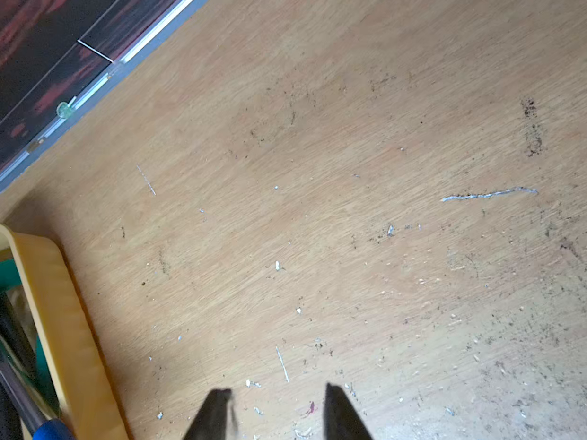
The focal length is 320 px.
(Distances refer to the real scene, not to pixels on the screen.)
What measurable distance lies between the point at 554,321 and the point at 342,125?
0.721 feet

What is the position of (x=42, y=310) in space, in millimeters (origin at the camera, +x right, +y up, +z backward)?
(-278, -94, -326)

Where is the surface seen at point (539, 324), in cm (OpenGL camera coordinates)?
(18.0, -7.3, -25.0)

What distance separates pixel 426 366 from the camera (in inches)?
10.52

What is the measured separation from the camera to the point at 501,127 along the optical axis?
10.71 inches

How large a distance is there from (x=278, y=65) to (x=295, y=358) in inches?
11.03

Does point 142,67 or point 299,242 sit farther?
point 142,67

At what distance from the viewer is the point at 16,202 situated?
0.46 meters

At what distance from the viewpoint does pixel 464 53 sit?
288 millimetres

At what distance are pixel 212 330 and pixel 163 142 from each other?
0.712 feet

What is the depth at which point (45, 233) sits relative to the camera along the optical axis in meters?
0.43

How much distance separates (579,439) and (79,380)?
43.2cm

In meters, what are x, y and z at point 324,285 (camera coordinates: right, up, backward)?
(0.028, -0.057, -0.298)

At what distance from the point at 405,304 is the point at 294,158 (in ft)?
0.53

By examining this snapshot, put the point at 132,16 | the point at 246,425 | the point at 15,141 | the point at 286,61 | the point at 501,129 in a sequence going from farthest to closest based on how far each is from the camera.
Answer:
the point at 15,141 > the point at 132,16 > the point at 286,61 > the point at 246,425 > the point at 501,129

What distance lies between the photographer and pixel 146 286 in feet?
1.19

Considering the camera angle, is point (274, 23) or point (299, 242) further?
point (274, 23)

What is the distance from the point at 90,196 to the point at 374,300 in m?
0.38

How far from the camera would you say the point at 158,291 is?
35.6cm

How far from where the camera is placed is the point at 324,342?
0.29 meters

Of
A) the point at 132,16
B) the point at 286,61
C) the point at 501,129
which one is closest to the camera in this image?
the point at 501,129

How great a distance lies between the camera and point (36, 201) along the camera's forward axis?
1.455ft

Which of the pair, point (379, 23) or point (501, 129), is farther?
point (379, 23)
